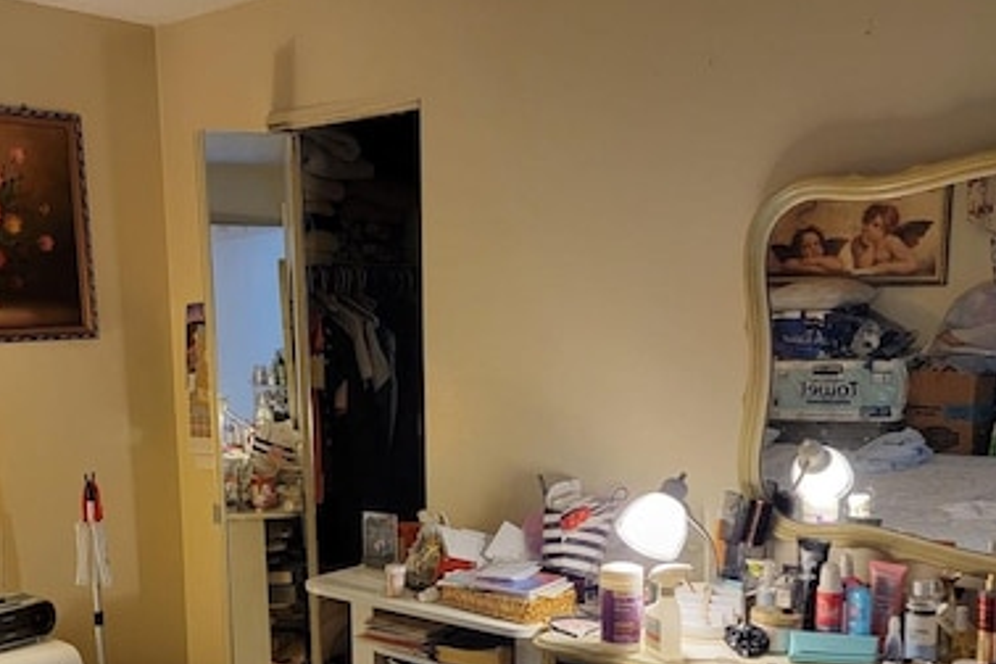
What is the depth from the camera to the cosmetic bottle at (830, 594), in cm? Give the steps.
Edges: (831, 555), (829, 631)
Physical span parallel to the image plane ≈ 14.8 cm
Span in pixels = √((831 − 829)² + (631 − 555)²) = 76 px
Focal length ≈ 1140 px
Distance = focal length × physical span ÷ span in pixels = 1140 × 14.8 ÷ 76 = 222.0 cm
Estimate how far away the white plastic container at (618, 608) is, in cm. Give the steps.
Edges: (621, 561), (621, 646)
Physical span parallel to the image plane ≈ 17.5 cm
Span in pixels = 646 − 561 = 85 px
Distance = focal length × physical span ÷ span in pixels = 1140 × 17.5 ÷ 85 = 234.7 cm
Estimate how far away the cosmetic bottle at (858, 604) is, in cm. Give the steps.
Edges: (858, 580), (858, 636)
Physical span parallel to the image plane ≈ 10.7 cm
Span in pixels = 636 − 580 = 56 px
Distance = focal length × physical span ÷ span in pixels = 1140 × 10.7 ÷ 56 = 217.8 cm
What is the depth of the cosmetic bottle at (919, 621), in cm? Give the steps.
Edges: (924, 578), (920, 663)
Physical span parallel to the image plane ≈ 15.9 cm
Span in pixels = √((924 − 920)² + (663 − 578)²) = 85 px
Distance = focal length × physical span ÷ span in pixels = 1140 × 15.9 ÷ 85 = 213.2 cm
